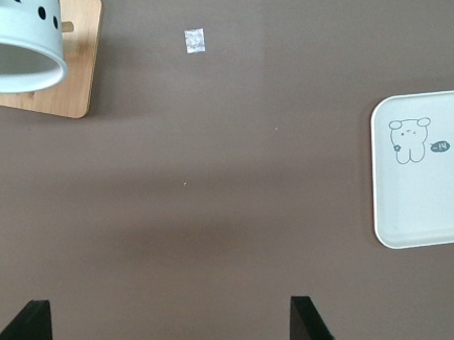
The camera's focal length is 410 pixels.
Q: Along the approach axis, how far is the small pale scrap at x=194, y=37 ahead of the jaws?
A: Something like 394 millimetres.
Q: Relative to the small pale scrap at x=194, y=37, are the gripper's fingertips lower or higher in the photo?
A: In the photo, the gripper's fingertips appear lower than the small pale scrap at x=194, y=37.
